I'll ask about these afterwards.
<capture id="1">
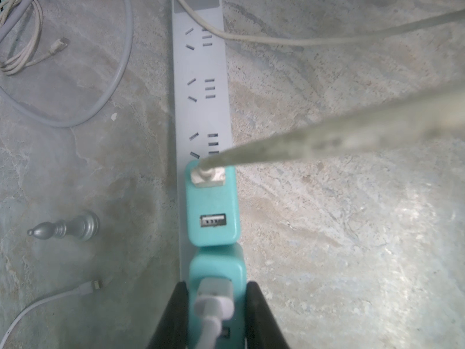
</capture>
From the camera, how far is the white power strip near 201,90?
It's about 15.2 centimeters away.
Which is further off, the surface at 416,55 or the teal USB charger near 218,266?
That's the surface at 416,55.
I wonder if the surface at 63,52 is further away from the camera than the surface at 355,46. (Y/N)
Y.
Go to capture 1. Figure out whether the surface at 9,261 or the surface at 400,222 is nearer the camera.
The surface at 400,222 is nearer.
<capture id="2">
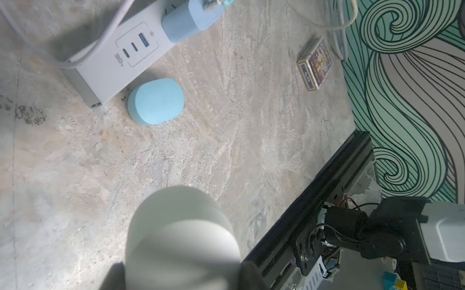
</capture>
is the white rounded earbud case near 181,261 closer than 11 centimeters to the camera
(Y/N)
Y.
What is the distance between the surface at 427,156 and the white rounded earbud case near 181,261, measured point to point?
Estimated: 74.5 centimeters.
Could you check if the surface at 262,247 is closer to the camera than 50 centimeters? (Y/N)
Y.
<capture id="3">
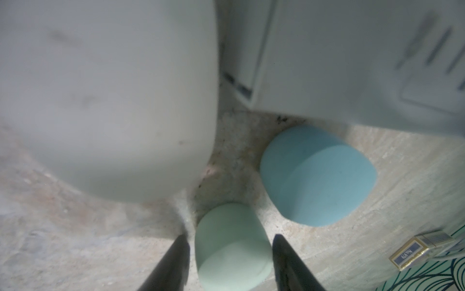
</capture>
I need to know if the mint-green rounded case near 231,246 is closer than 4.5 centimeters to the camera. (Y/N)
N.
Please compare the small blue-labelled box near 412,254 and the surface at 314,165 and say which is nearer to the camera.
Going with the surface at 314,165.
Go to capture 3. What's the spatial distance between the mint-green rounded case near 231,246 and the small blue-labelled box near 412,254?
That's roughly 35.1 centimeters.
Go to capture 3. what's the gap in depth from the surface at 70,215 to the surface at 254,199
Roughly 3.0 centimeters.
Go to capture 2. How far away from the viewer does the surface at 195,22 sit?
Approximately 21.5 centimeters.
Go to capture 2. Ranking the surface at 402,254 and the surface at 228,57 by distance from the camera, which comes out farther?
The surface at 402,254 is further.
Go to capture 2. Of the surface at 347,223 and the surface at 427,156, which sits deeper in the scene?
The surface at 427,156 is further.
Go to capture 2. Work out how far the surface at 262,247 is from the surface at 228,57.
Somewhere around 26.1 centimeters.
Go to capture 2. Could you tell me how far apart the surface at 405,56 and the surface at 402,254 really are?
approx 40.5 centimeters
